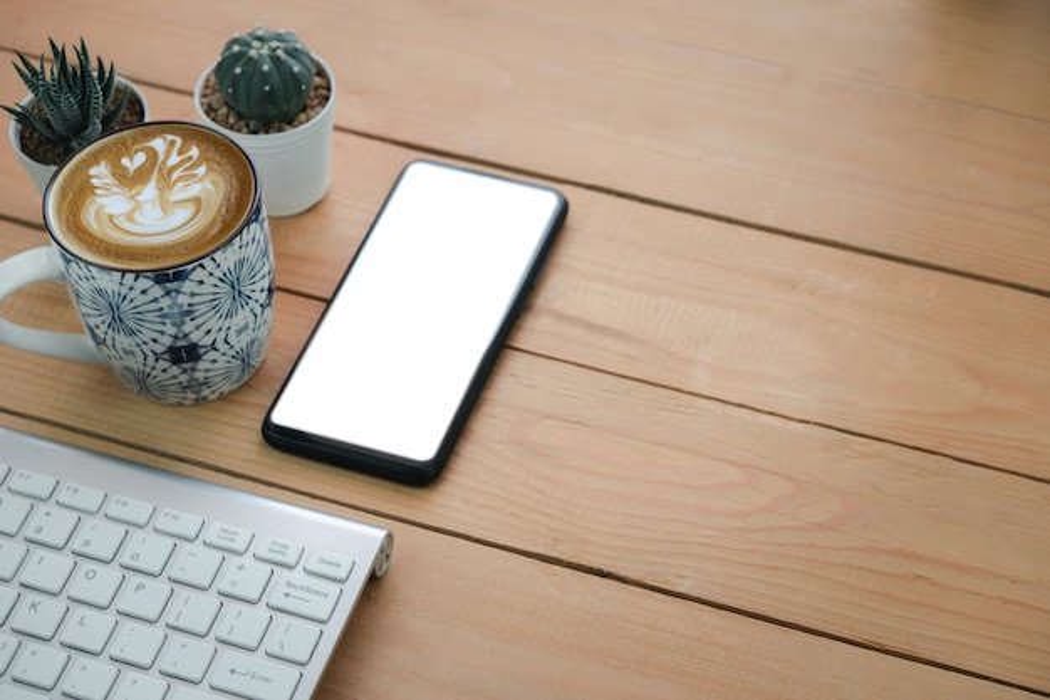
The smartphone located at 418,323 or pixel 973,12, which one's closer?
smartphone located at 418,323

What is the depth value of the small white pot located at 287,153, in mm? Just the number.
873

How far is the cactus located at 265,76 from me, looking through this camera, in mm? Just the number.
851

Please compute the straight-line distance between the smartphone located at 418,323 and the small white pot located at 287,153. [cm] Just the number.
10.2

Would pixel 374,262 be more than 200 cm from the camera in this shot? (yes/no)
No

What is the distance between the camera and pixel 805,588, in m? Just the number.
0.781

